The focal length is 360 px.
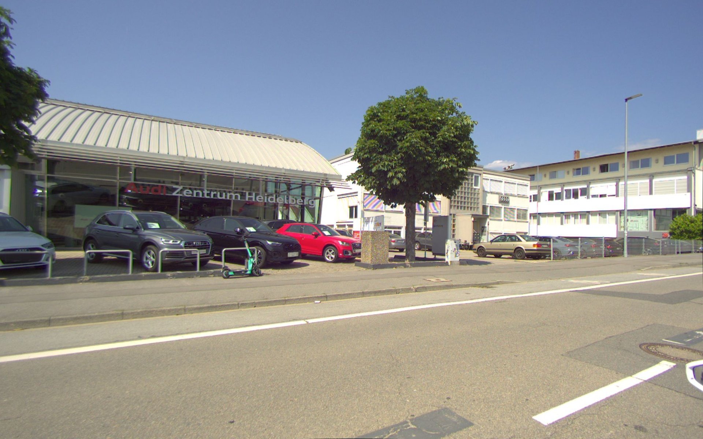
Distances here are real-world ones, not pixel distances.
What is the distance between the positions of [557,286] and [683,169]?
4349 cm

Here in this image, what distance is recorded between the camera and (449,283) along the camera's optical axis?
10489 millimetres

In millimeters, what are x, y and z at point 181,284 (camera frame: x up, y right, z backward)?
(-1430, -4102, -8543)

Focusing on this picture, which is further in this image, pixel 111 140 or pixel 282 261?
pixel 111 140

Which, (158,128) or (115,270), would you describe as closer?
(115,270)

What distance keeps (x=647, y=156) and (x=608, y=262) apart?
1455 inches

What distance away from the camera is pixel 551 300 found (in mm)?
7565

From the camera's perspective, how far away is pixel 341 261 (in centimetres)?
1449

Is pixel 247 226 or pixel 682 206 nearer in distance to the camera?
pixel 247 226

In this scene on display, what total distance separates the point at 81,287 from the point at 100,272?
0.84m

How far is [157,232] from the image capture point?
1007 centimetres

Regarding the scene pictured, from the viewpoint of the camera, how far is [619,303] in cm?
724

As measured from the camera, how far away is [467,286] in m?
10.4

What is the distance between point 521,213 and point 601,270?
33.7m

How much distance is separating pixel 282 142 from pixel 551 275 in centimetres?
1770

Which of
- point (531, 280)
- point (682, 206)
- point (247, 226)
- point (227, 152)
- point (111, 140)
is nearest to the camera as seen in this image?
point (531, 280)

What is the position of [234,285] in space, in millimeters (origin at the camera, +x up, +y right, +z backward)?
(-1496, -2913, -8778)

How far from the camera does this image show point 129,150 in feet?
52.4

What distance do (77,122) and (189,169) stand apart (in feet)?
20.4

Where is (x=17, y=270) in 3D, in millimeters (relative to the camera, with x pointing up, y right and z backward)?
(-1177, -8585, -9189)

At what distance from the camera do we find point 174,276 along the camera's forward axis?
955 cm

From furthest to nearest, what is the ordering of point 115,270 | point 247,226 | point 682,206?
point 682,206, point 247,226, point 115,270

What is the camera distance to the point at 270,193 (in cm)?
1843
